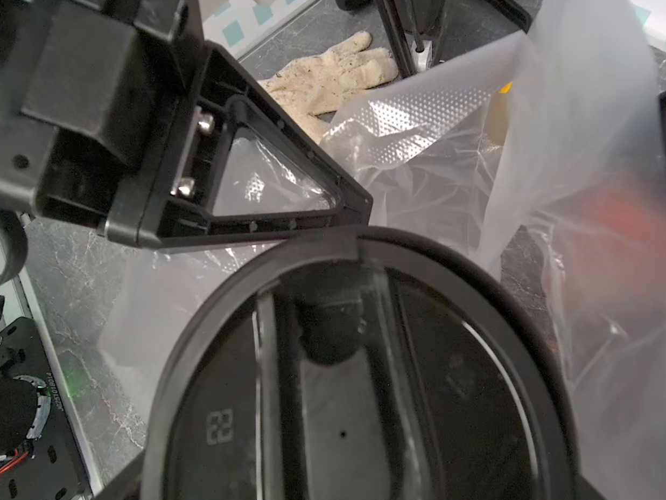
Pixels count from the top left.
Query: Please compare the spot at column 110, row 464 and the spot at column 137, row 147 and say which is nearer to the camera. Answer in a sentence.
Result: Between the spot at column 110, row 464 and the spot at column 137, row 147, the one that comes first in depth is the spot at column 137, row 147.
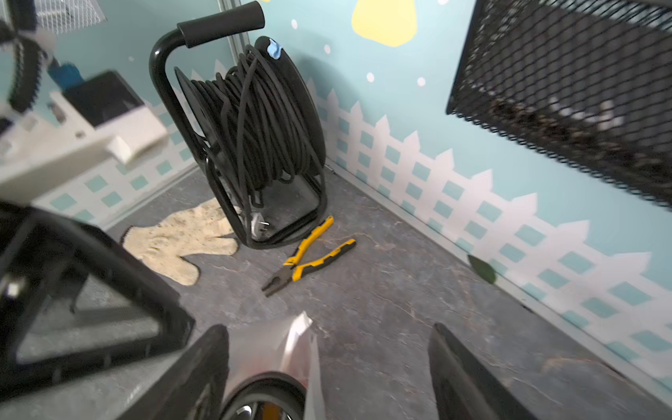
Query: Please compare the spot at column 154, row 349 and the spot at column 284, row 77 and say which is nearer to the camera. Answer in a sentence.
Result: Between the spot at column 154, row 349 and the spot at column 284, row 77, the one that comes first in depth is the spot at column 154, row 349.
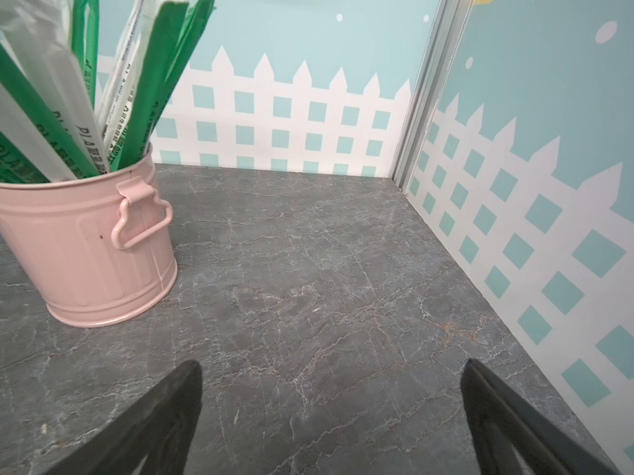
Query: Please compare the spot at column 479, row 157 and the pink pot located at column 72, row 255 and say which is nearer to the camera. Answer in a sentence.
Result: Between the spot at column 479, row 157 and the pink pot located at column 72, row 255, the one that comes first in depth is the pink pot located at column 72, row 255.
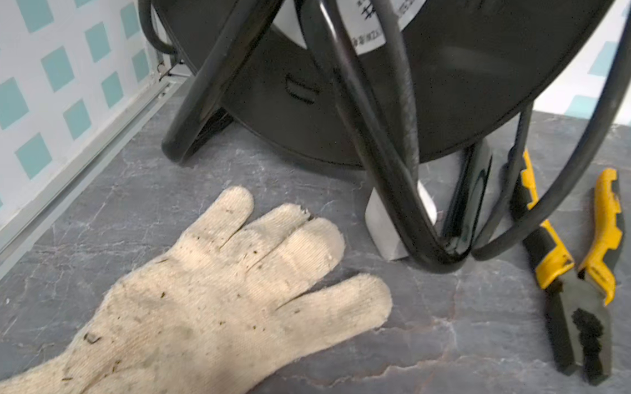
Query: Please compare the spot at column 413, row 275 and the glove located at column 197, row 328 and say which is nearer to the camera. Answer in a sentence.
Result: Between the spot at column 413, row 275 and the glove located at column 197, row 328, the one that comes first in depth is the glove located at column 197, row 328.
